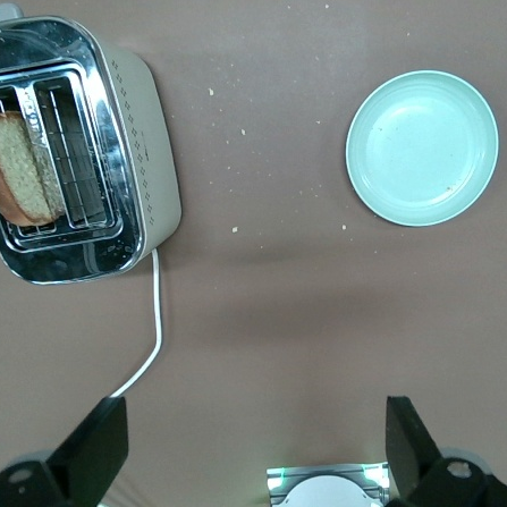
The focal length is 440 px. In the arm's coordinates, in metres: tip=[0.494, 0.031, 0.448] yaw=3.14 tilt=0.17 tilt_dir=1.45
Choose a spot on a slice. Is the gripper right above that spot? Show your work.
Slice: at (14, 166)
Where the gripper would land: (284, 202)
Error right in the image ≈ -0.235 m
Error up in the image ≈ 0.074 m
Image right, in the arm's axes = (cos(yaw), sin(yaw)) = (cos(3.14), sin(3.14)) = (-1.000, 0.002)
Image up, in the arm's axes = (-sin(yaw), cos(yaw)) = (-0.002, -1.000)
Move = error right * image right + error up * image up = -0.235 * (-1.000, 0.002) + 0.074 * (-0.002, -1.000) = (0.235, -0.074) m
Target = tip + move = (0.494, 0.031) + (0.235, -0.074) = (0.729, -0.043) m
Length of the move = sqrt(0.235^2 + (-0.074)^2) = 0.246 m
Lined up (within 0.02 m)? 0.246 >= 0.02, so no
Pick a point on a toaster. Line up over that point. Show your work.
Toaster: at (84, 93)
Where the gripper would land: (284, 202)
Error right in the image ≈ -0.176 m
Error up in the image ≈ 0.136 m
Image right, in the arm's axes = (cos(yaw), sin(yaw)) = (cos(3.14), sin(3.14)) = (-1.000, 0.002)
Image up, in the arm's axes = (-sin(yaw), cos(yaw)) = (-0.002, -1.000)
Move = error right * image right + error up * image up = -0.176 * (-1.000, 0.002) + 0.136 * (-0.002, -1.000) = (0.176, -0.136) m
Target = tip + move = (0.494, 0.031) + (0.176, -0.136) = (0.670, -0.105) m
Length of the move = sqrt(0.176^2 + (-0.136)^2) = 0.222 m
Lined up already (within 0.02 m)? 0.222 >= 0.02, so no
